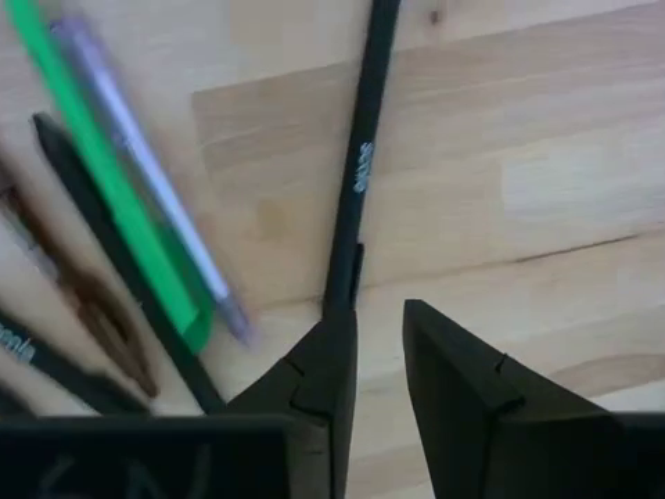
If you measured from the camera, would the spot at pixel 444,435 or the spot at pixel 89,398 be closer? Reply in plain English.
It's the spot at pixel 444,435.
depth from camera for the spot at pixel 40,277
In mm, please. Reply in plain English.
Approximately 180 millimeters.
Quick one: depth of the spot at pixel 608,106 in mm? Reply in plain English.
It's roughly 179 millimeters from the lens.
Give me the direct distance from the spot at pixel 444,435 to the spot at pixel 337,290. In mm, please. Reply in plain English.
Somewhere around 110 millimeters.
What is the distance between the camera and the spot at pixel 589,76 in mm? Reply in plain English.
The camera is 175 millimeters from the spot at pixel 589,76.
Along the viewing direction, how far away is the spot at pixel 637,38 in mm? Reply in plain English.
172 millimeters.
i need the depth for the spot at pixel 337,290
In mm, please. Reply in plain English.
The spot at pixel 337,290 sits about 188 millimeters away.
